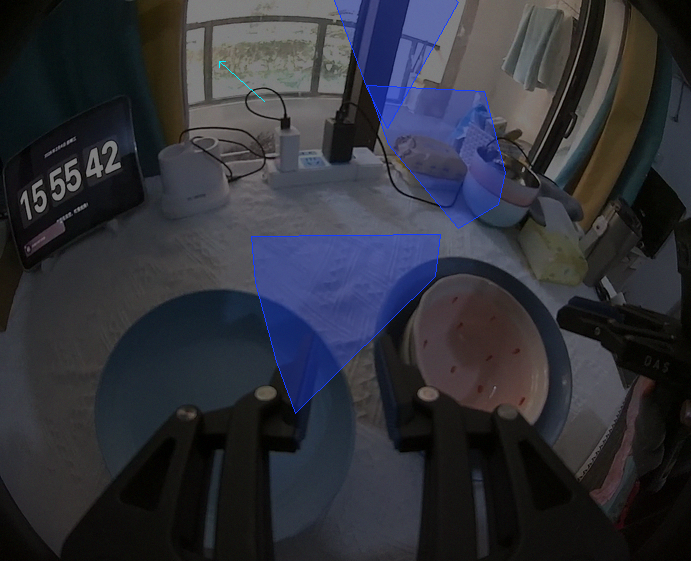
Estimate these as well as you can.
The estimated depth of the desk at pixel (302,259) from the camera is 28.1 cm.
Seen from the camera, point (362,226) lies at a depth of 33.0 cm.
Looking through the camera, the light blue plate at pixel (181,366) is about 17.5 cm away.
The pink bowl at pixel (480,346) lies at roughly 18.9 cm from the camera.
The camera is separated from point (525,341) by 16.4 cm.
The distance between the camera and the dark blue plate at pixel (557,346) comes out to 15.9 cm.
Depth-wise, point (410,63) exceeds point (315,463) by 143.8 cm.
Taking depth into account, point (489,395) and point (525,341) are 5.0 cm apart.
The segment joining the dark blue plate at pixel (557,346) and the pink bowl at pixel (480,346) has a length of 7.1 cm.
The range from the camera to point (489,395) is 16.5 cm.
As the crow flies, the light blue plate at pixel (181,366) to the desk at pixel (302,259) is 16.4 cm.
